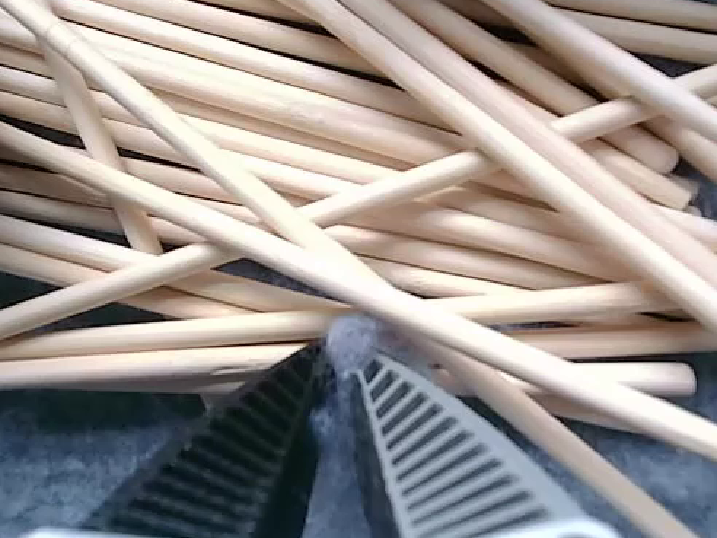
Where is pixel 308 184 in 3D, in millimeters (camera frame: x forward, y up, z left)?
(132, 17, 10)

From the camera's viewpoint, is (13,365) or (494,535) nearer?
(494,535)

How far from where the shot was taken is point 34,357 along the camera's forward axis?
0.135m

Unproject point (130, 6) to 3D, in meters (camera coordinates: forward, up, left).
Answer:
(0.146, 0.058, 0.051)

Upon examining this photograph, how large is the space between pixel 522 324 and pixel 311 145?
0.185 ft

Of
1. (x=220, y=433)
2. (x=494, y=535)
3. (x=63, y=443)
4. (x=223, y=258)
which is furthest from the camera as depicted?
(x=63, y=443)

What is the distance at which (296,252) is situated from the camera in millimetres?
116

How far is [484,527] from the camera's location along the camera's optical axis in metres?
0.075

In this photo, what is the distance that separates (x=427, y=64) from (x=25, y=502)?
126mm

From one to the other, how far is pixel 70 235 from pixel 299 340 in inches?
2.07

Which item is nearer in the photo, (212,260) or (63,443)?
(212,260)

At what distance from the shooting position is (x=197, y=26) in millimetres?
145

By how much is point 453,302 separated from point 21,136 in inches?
3.82

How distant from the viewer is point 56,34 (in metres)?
0.130

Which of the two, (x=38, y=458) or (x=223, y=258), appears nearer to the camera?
(x=223, y=258)

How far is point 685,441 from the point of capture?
3.69 inches

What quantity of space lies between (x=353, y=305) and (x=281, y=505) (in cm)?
3.7

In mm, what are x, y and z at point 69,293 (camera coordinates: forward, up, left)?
(131, -5, 57)

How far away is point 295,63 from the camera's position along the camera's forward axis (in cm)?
13.9

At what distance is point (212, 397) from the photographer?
0.137 m

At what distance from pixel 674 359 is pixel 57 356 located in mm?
122

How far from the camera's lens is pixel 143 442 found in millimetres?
143

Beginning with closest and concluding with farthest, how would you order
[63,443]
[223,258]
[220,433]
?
1. [220,433]
2. [223,258]
3. [63,443]
